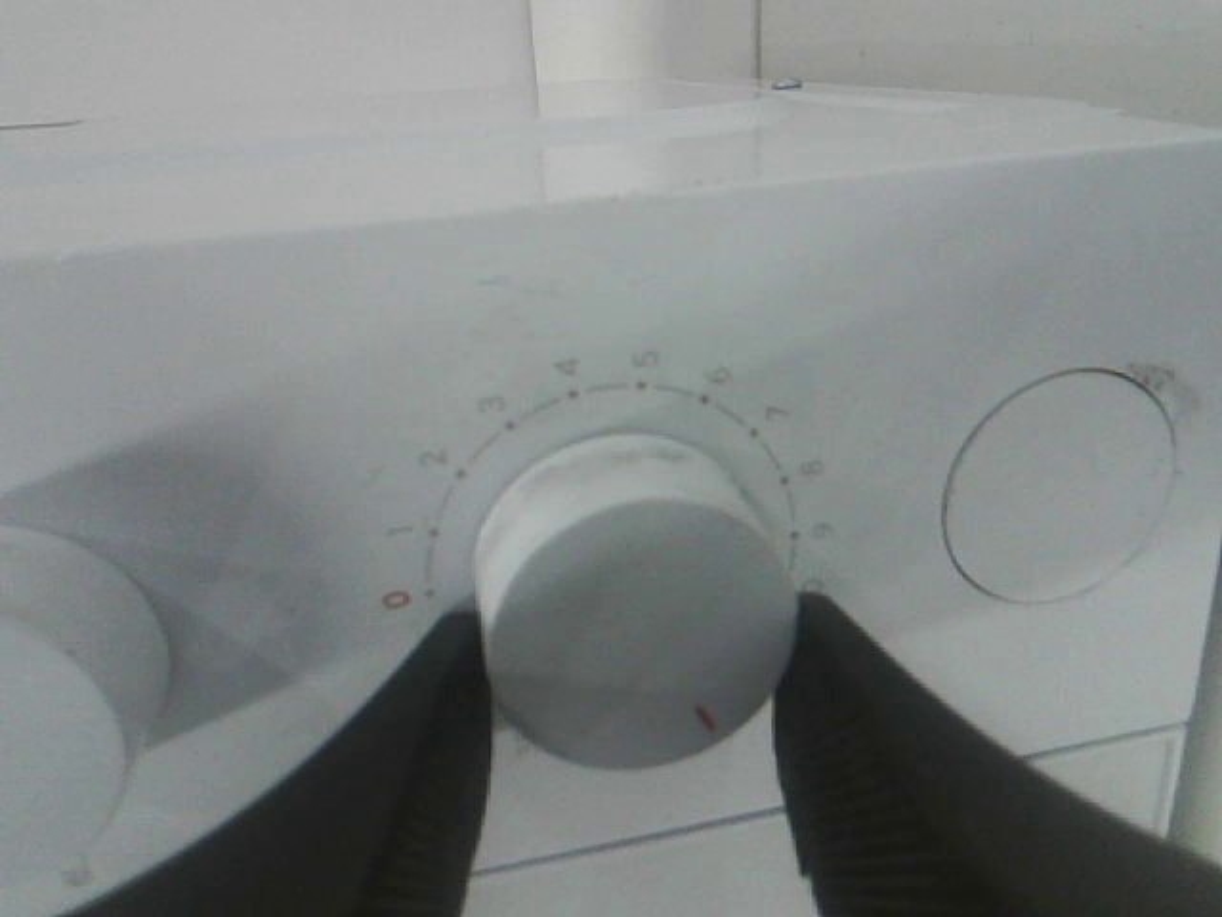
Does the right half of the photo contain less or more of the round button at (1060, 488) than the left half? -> more
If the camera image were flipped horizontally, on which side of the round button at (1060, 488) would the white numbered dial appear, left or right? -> right
